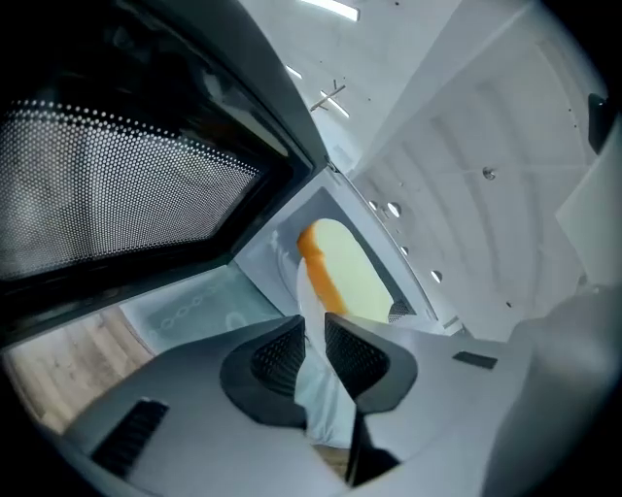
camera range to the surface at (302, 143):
4.5 in
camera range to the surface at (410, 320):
9.3 in
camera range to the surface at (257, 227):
8.1 in
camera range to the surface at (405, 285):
8.5 in
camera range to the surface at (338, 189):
7.7 in
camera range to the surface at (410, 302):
8.8 in
